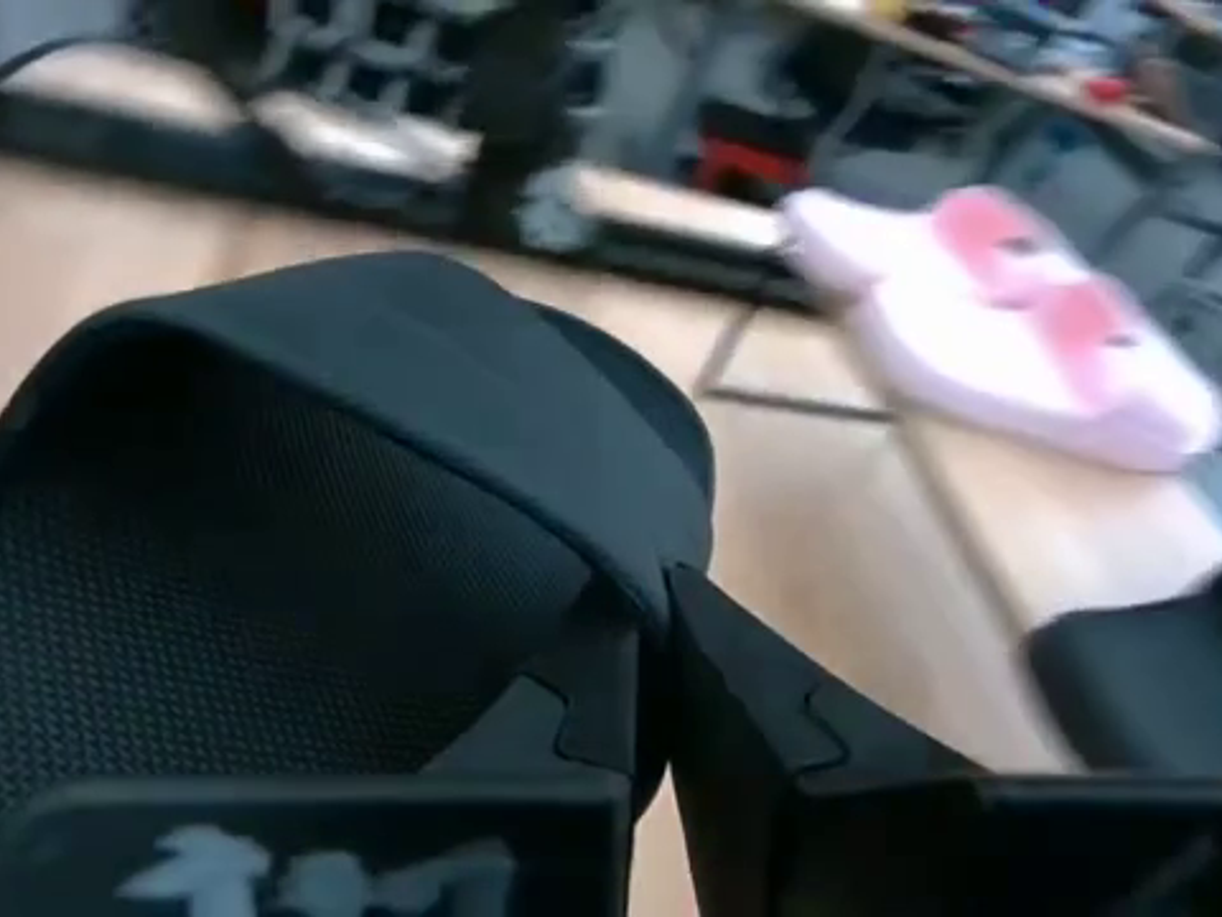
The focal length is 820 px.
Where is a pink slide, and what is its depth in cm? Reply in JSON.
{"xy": [1009, 340], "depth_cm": 45.9}
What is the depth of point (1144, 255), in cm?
376.4
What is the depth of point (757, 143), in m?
2.593
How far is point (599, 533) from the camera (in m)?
0.100
